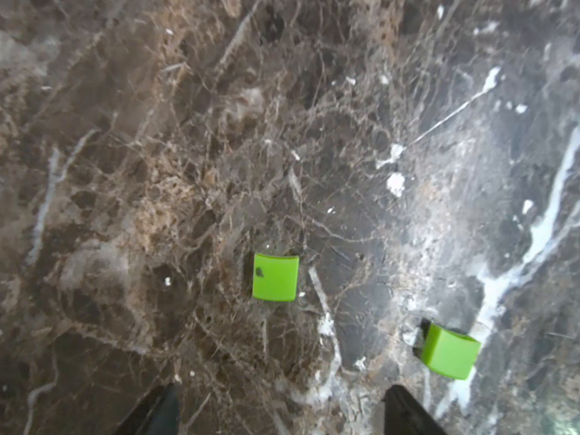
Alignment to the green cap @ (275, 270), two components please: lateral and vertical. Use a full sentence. The planar move that aligns the end effector with the green cap @ (275, 270) is 0.1 centimetres left and 2.1 centimetres up.
